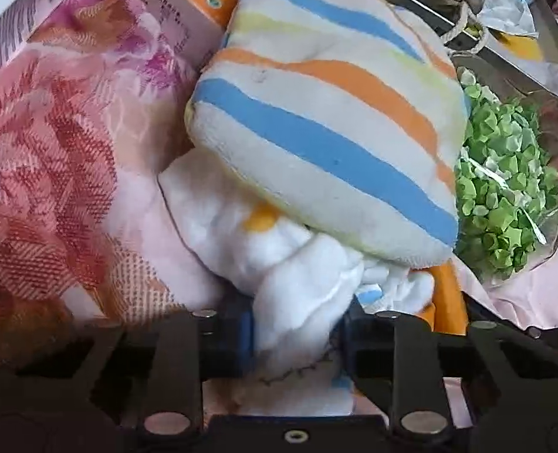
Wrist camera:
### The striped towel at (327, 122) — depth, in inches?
4.8in

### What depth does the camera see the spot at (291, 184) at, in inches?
4.7in

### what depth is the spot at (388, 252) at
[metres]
0.130m

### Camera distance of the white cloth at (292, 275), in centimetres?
12.0cm

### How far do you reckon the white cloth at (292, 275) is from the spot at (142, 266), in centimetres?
4.7cm

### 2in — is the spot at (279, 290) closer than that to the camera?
No

